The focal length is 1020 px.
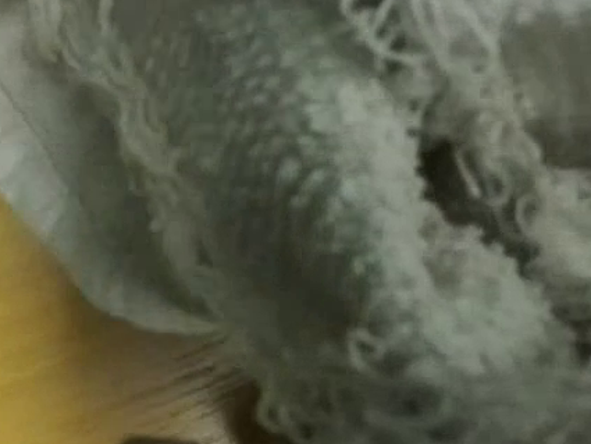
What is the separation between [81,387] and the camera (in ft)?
0.743

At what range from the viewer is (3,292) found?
0.222 m

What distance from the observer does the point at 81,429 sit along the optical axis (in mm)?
228

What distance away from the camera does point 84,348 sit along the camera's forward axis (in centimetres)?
22.5

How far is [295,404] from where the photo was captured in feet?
0.403

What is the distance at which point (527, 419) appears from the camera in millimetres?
110

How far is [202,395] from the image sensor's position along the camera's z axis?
0.228 m

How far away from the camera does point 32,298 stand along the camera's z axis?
222 millimetres

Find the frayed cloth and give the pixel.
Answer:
(402,187)
